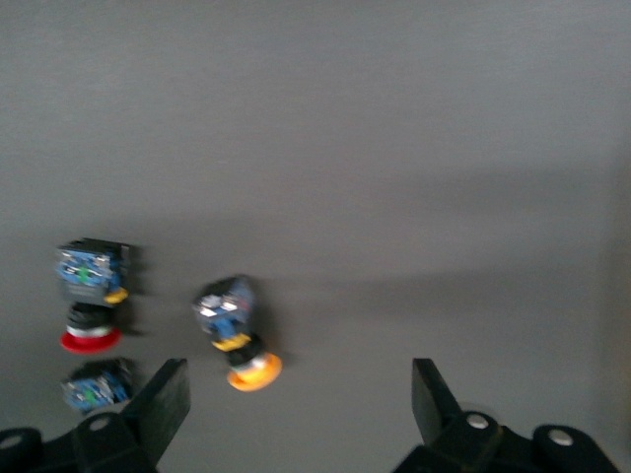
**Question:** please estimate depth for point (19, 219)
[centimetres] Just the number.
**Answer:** 28.0

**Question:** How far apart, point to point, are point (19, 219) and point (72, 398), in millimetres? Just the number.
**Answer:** 143

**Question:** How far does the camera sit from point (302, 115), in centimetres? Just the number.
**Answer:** 26.0

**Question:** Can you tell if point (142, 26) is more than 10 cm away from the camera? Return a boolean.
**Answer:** True

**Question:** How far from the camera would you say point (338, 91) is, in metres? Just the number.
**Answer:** 0.255

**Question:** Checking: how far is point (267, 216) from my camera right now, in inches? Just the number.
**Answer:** 11.0

